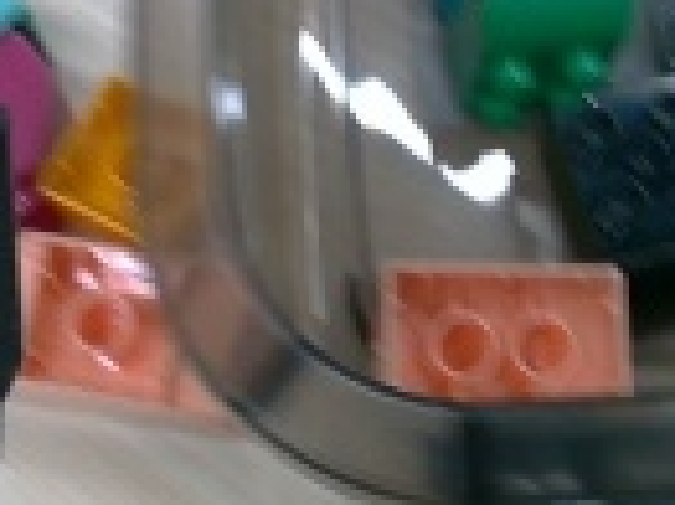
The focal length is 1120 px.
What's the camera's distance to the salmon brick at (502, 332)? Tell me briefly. 20.5 centimetres, roughly.
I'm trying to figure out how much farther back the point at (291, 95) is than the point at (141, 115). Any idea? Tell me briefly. I'd say 13.9 centimetres.
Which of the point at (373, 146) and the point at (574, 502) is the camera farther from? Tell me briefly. The point at (373, 146) is further.
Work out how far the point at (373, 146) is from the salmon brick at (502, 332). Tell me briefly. Around 7.5 centimetres, point to point.
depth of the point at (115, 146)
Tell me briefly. The point at (115, 146) sits about 24.1 centimetres away.
